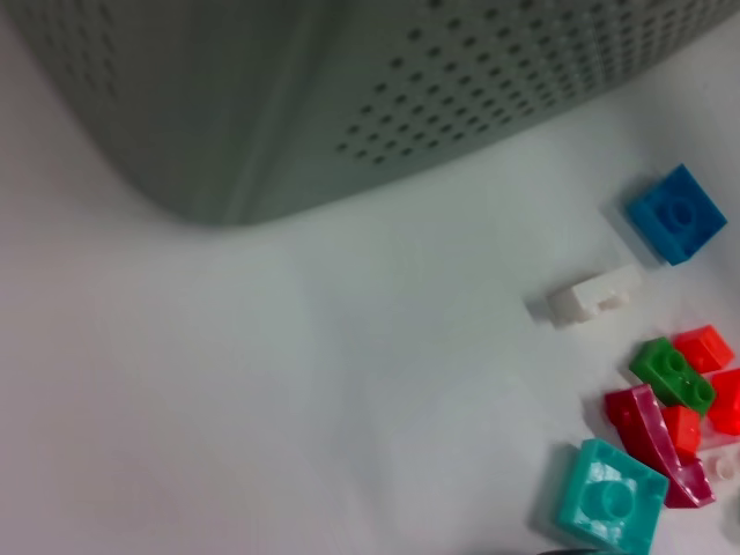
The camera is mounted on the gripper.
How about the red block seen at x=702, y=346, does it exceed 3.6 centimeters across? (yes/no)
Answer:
no
